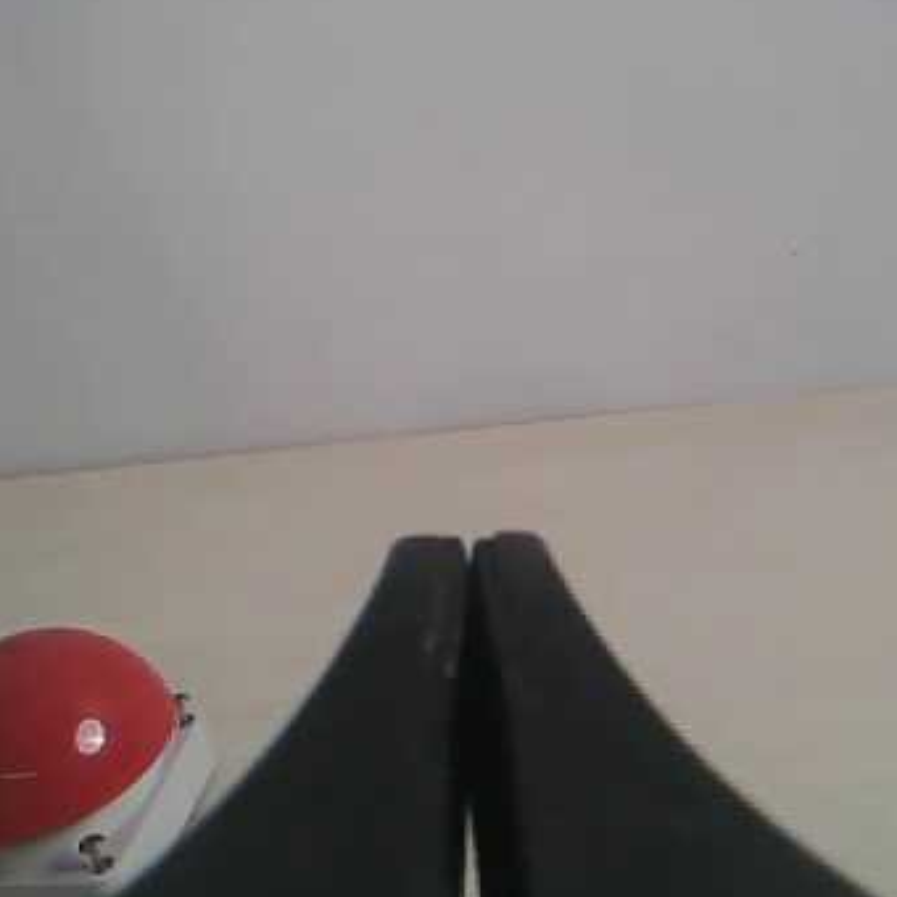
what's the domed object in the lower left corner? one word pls Button
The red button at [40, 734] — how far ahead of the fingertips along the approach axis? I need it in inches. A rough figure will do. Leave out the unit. 9
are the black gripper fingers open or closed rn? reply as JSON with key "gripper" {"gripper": "closed"}
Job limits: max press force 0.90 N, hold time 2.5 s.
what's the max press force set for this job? The max press force is 0.90 N.
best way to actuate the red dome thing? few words Press straight down on its centre
